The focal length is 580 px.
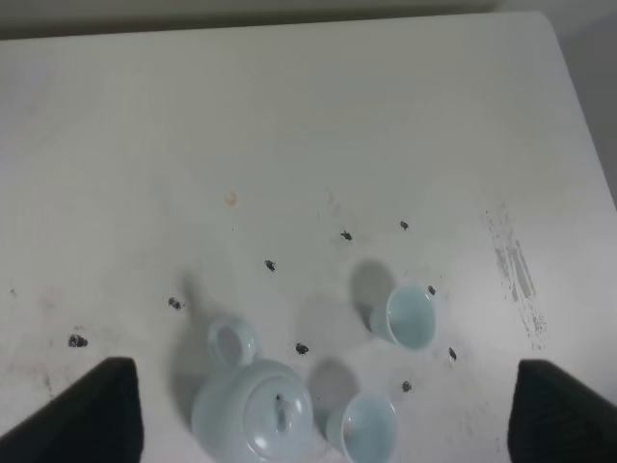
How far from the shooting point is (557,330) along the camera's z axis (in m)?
0.67

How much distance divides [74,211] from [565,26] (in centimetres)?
72.2

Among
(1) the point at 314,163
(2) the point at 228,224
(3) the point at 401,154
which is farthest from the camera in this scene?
(3) the point at 401,154

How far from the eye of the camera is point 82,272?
38.2cm

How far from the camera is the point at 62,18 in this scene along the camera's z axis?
1.394ft

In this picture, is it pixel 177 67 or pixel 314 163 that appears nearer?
pixel 177 67

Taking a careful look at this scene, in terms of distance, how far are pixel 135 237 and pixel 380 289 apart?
0.23 meters

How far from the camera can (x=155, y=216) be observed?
0.42 meters

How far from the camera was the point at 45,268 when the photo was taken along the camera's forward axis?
14.57 inches

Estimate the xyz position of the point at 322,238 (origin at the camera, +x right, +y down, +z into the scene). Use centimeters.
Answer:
(1.2, 0.8, 50.4)

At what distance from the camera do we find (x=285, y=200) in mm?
490

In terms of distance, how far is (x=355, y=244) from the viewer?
1.722ft

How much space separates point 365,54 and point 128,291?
33.9 centimetres

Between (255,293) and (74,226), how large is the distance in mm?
141

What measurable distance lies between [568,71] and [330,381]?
1.944ft

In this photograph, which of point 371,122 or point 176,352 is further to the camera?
point 371,122

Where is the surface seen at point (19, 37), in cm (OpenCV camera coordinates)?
(-20.4, -13.6, 42.0)

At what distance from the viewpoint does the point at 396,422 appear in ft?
1.51

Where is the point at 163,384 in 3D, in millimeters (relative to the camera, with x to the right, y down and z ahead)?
(-98, 104, 398)

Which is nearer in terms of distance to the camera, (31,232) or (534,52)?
(31,232)

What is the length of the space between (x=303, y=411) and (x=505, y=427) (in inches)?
11.89

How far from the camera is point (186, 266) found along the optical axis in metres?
0.42

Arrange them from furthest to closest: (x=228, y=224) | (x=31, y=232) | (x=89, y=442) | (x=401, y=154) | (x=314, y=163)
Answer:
(x=401, y=154) → (x=314, y=163) → (x=228, y=224) → (x=31, y=232) → (x=89, y=442)
